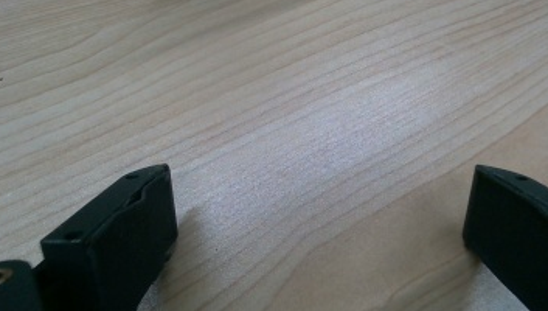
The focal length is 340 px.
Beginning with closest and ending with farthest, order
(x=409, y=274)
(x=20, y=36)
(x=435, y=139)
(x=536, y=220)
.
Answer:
(x=536, y=220), (x=409, y=274), (x=435, y=139), (x=20, y=36)

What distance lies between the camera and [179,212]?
10.4cm

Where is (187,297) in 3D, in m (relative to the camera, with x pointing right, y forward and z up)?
(-0.024, 0.092, -0.039)

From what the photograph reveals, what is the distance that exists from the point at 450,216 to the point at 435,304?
2.7 centimetres

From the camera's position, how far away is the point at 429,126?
11.6cm

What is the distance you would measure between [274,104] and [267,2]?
0.06 metres

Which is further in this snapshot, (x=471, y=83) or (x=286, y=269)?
(x=471, y=83)

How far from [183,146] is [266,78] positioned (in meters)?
0.04

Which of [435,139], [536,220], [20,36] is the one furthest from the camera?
[20,36]

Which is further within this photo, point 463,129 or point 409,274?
point 463,129

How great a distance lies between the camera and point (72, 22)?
0.475 feet

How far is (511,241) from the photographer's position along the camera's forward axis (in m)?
0.07

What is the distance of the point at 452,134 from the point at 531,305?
6.2 centimetres

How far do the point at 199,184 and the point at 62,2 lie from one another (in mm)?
112

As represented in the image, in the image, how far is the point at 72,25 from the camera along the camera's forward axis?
0.14 m

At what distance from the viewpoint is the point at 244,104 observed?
12.2 cm

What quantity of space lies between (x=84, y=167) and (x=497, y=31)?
0.17 metres

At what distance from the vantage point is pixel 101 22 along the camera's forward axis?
0.474ft

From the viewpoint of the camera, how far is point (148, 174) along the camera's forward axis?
0.08 meters

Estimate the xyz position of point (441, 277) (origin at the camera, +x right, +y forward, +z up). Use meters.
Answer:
(0.047, 0.092, -0.034)

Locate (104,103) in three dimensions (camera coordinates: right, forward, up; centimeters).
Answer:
(-6.1, 12.4, 1.9)

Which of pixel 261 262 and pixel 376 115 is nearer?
pixel 261 262

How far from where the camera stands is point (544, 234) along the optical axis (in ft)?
0.20
